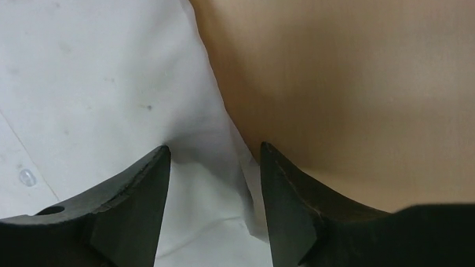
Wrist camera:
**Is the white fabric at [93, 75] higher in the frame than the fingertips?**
Yes.

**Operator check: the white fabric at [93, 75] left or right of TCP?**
Left.

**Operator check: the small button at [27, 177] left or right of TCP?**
Left.

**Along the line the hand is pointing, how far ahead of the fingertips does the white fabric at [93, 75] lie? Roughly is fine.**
The white fabric at [93, 75]: 3cm.

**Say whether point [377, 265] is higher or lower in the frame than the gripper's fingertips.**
Point [377, 265] is lower in the frame.

